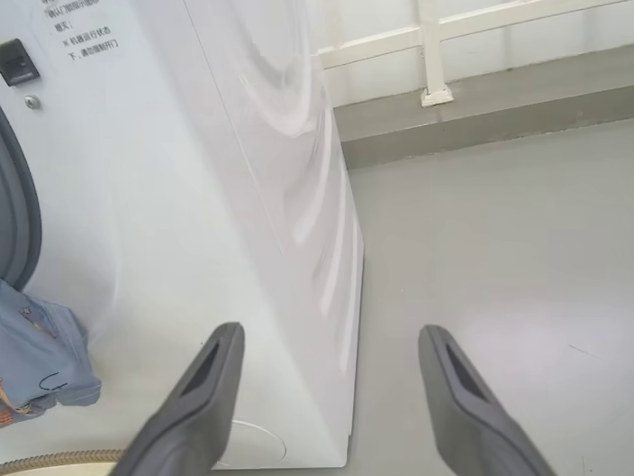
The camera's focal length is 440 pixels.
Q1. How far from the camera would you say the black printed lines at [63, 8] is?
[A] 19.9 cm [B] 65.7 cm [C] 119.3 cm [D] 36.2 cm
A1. [A] 19.9 cm

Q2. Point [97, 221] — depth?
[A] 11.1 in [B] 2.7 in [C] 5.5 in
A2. [A] 11.1 in

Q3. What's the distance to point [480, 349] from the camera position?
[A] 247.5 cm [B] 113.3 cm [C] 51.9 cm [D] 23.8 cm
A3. [C] 51.9 cm

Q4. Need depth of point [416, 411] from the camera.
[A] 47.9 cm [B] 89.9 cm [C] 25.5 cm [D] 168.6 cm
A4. [A] 47.9 cm

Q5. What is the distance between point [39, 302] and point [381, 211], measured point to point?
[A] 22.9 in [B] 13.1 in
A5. [A] 22.9 in

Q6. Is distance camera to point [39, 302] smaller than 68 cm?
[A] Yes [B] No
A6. [A] Yes

